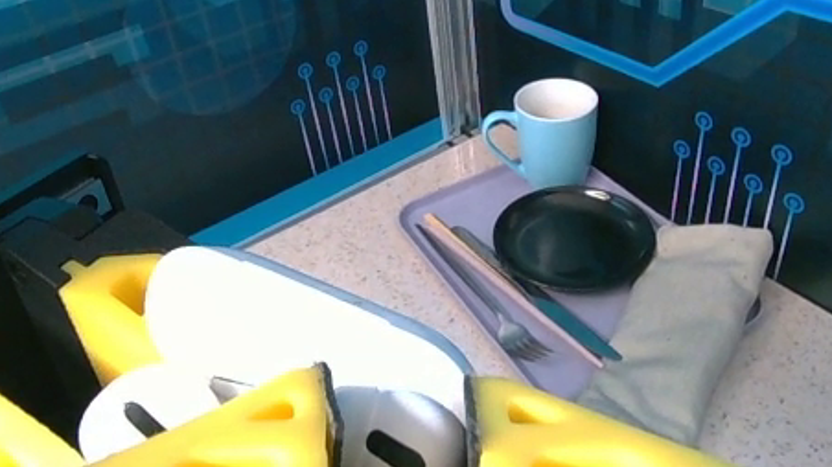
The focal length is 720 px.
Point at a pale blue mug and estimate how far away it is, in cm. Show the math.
Pixel: (549, 127)
Opposite edges: (540, 79), (540, 188)
Span in the image = 188 - 79 = 109 px
True span: about 11.4 cm
Depth = focal length * true span / span in the image = 720 * 11.4 / 109 = 75.3 cm
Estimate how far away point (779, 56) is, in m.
0.55
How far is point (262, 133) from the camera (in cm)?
81.5
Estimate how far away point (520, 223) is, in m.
0.71
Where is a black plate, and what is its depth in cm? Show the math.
Pixel: (573, 236)
Opposite edges: (497, 221), (651, 256)
Span in the image = sqrt((651 - 497)^2 + (256 - 221)^2) = 158 px
True span: about 14.7 cm
Depth = focal length * true span / span in the image = 720 * 14.7 / 158 = 67.0 cm
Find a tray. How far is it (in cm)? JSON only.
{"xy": [451, 205], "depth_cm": 77.0}
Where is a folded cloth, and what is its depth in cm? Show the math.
Pixel: (687, 315)
Opposite edges: (630, 298), (736, 344)
Span in the image = sqrt((736 - 630)^2 + (344 - 298)^2) = 116 px
True span: about 9.0 cm
Depth = focal length * true span / span in the image = 720 * 9.0 / 116 = 55.9 cm
